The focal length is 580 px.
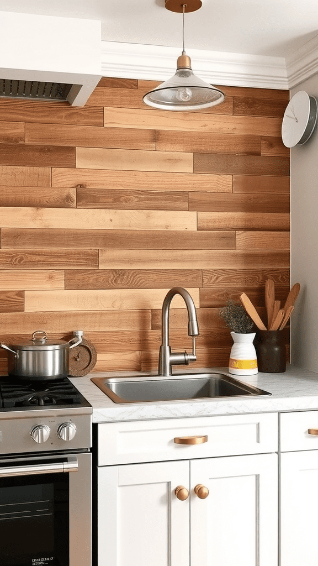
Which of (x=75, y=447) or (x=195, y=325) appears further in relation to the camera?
(x=195, y=325)

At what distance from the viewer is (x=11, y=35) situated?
2154 millimetres

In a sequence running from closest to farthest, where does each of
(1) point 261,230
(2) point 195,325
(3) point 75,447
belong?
(3) point 75,447 → (2) point 195,325 → (1) point 261,230

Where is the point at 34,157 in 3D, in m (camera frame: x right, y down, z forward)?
(-0.53, -0.54, 2.51)

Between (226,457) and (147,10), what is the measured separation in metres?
1.67

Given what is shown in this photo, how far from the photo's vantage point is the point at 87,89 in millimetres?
2338

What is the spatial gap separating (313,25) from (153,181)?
0.91 metres

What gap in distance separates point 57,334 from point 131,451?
29.0 inches

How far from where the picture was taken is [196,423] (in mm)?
2037

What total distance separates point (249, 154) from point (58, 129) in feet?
2.95

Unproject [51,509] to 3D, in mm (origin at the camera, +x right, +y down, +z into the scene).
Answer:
(-346, 729, 1882)

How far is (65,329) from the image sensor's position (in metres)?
2.54

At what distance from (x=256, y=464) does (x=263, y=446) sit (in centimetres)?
7

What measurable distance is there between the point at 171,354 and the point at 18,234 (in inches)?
32.8

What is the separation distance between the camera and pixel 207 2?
212 cm

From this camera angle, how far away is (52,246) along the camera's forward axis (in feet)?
8.31

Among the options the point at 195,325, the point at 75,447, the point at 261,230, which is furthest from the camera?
the point at 261,230

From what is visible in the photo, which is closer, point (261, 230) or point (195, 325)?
point (195, 325)

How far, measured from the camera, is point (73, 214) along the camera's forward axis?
2.55m

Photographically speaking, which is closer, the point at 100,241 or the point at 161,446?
the point at 161,446

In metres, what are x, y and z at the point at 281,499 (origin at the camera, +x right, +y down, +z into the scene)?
(0.44, 0.78, 2.11)

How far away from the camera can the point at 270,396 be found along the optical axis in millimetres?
2111

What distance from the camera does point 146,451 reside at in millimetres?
1992
